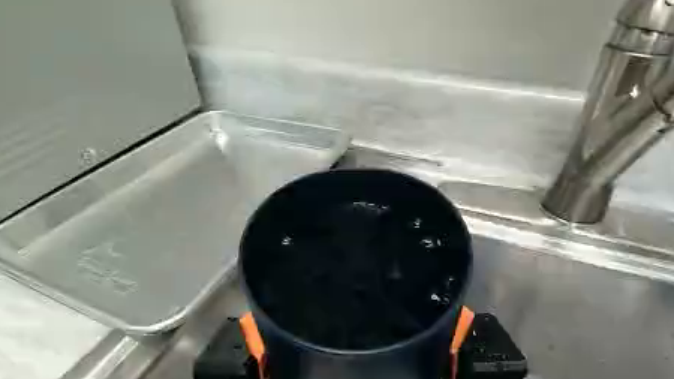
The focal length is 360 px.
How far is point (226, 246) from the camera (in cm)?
33.6
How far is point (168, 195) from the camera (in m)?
0.408
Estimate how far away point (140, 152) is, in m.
0.432
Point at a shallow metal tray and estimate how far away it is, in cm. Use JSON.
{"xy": [134, 243], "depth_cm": 34.1}
